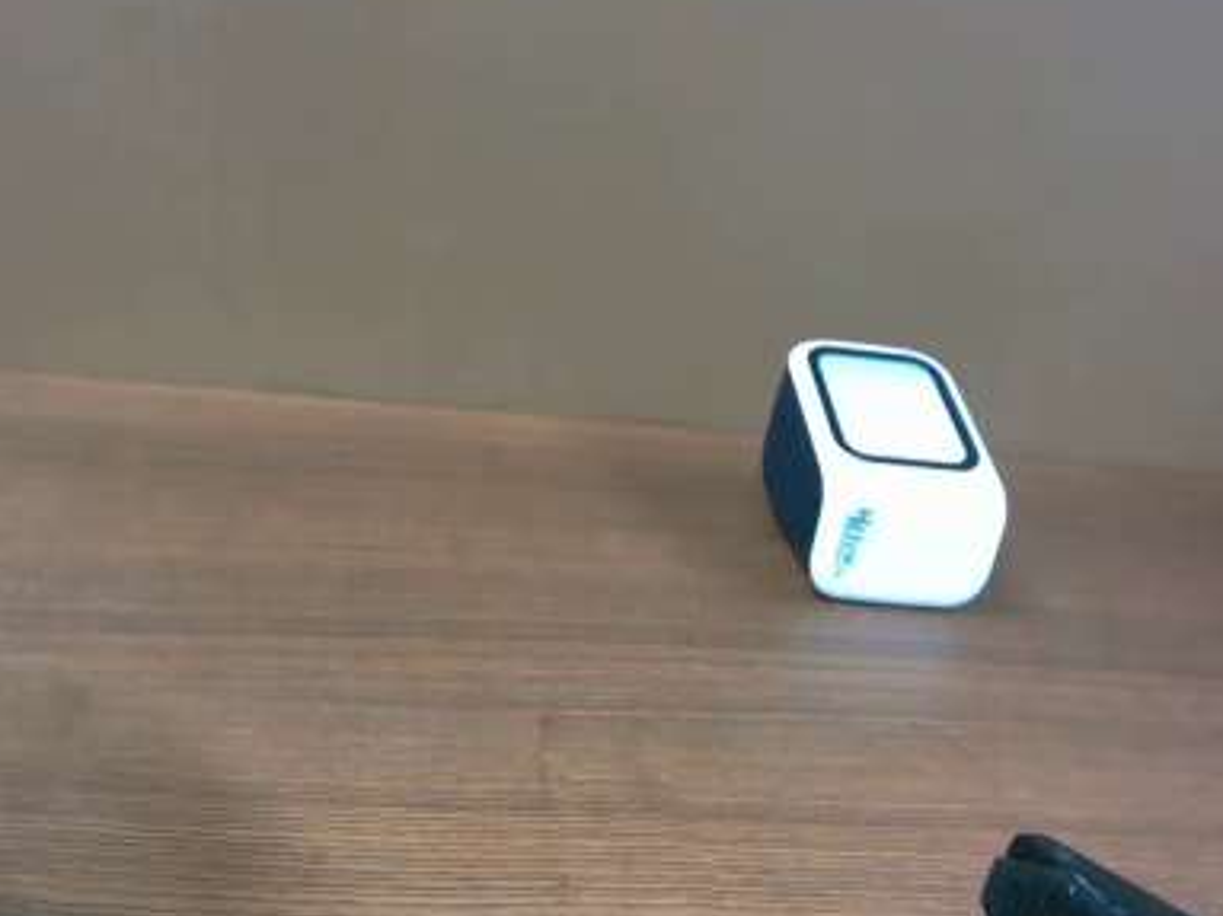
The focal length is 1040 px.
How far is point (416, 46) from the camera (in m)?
0.531
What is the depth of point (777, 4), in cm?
52.8
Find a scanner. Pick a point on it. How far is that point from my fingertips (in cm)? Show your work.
Where the fingertips would meet: pixel (448, 898), depth ≈ 9.5 cm
Scanner: pixel (889, 477), depth ≈ 46.8 cm
Ahead = object depth − fingertip depth = 46.8 − 9.5 = 37.3 cm
Right of the fingertips ≈ 19.6 cm
Down from the fingertips ≈ -5.8 cm
Distance = √(ahead² + right² + down²) = √(37.3² + 19.6² + (-5.8)²) = 42.5 cm
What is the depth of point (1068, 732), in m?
0.421
